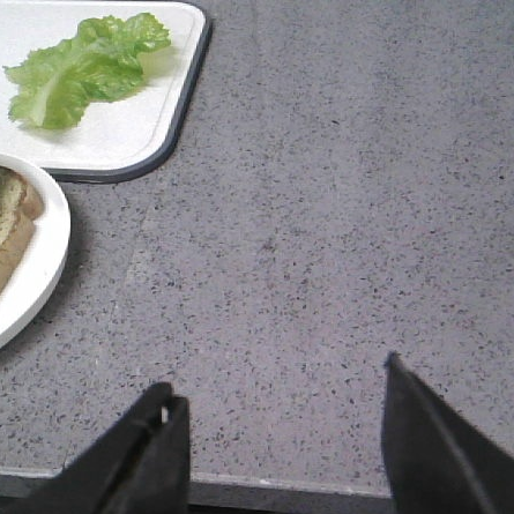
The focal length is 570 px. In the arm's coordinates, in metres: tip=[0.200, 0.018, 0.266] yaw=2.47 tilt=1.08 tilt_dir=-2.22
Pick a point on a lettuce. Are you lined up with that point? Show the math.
Lettuce: pixel (94, 66)
Spot straight below the gripper: below the picture
Gap right in the picture ≈ -0.150 m
Gap up in the picture ≈ 0.360 m
Picture right, in the arm's axes = (cos(yaw), sin(yaw)) = (cos(2.47), sin(2.47)) = (-0.783, 0.622)
Picture up, in the arm's axes = (-sin(yaw), cos(yaw)) = (-0.622, -0.783)
Move = gap right · picture right + gap up · picture up = -0.150 · (-0.783, 0.622) + 0.360 · (-0.622, -0.783) = (-0.106, -0.375) m
New position = tip + move = (0.200, 0.018) + (-0.106, -0.375) = (0.094, -0.357) m
Length of the move = √((-0.106)² + (-0.375)²) = 0.390 m
Lined up (within 0.02 m)? 0.390 ≥ 0.02, so no
